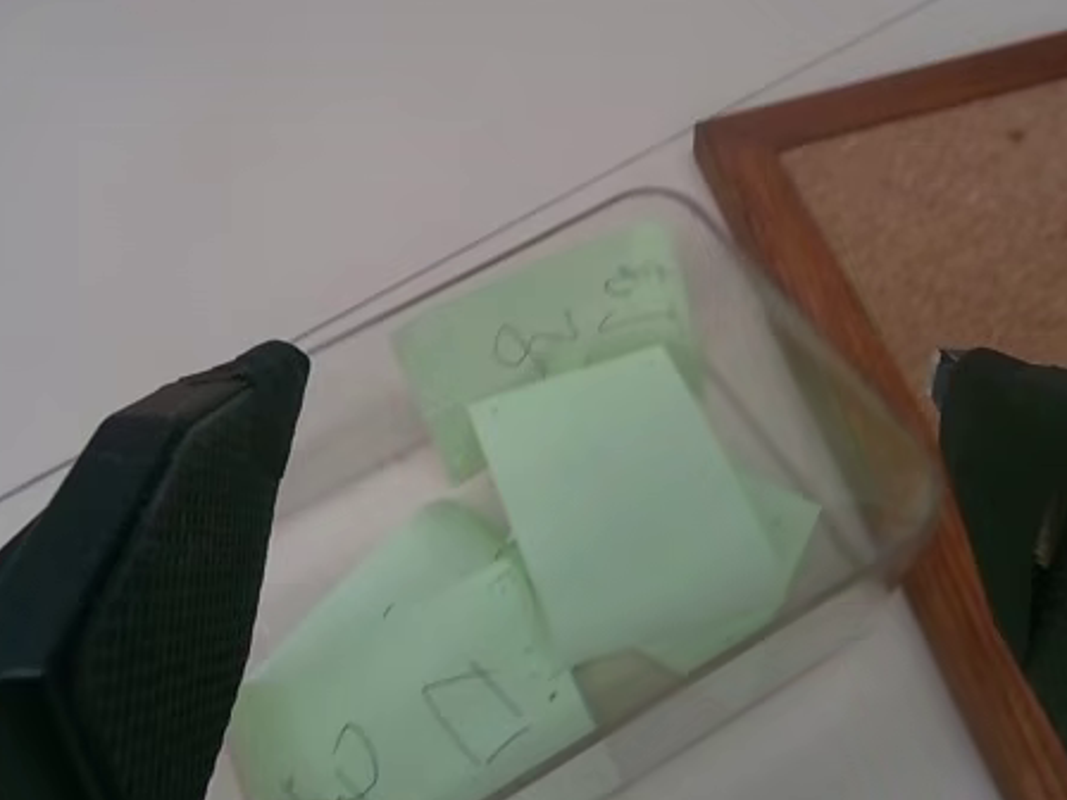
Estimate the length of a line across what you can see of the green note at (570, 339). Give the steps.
Actual size ≈ 6.5 cm
Edges: (417, 406), (684, 290)
Size in pixels = √((684 - 417)² + (406 - 290)²) = 291 px
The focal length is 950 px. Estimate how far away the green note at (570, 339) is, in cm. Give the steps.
Distance from the camera = focal length · actual size / size in pixels = 950 · 6.5 / 291 = 21.2 cm
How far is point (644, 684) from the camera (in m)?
0.182
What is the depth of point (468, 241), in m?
0.285
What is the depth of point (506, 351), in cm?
21.2
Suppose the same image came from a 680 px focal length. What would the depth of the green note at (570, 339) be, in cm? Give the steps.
Distance from the camera = focal length · actual size / size in pixels = 680 · 6.5 / 291 = 15.2 cm
